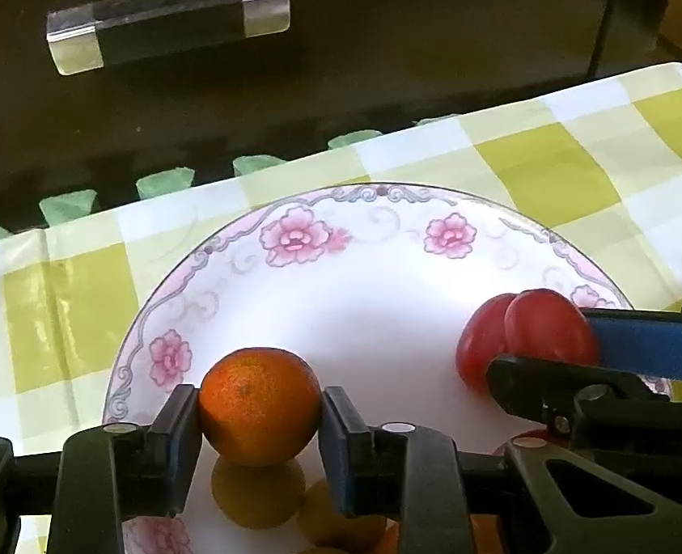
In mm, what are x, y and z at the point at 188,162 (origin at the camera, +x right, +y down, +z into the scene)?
(-69, -52, 268)

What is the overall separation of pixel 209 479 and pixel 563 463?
11.8cm

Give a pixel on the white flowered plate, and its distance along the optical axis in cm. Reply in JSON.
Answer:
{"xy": [349, 274], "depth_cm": 22.5}

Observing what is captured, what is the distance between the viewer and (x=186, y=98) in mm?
242

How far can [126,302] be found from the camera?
8.90 inches

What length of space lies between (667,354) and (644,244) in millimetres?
123

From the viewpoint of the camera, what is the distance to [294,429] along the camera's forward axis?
14.2cm

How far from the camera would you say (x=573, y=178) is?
0.275 meters

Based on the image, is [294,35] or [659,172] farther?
[659,172]

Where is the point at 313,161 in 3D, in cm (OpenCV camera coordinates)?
(-1.2, -5.2, 27.2)

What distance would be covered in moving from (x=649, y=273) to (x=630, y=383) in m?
0.140

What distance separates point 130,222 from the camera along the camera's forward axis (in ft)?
0.813

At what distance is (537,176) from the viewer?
0.900 feet

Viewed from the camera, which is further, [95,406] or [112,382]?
[95,406]

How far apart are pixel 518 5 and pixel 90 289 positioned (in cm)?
23.2

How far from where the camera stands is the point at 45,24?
0.193m

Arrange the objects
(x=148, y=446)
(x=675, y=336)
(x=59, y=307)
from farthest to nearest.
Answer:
(x=59, y=307)
(x=675, y=336)
(x=148, y=446)

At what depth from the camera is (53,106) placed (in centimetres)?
22.0
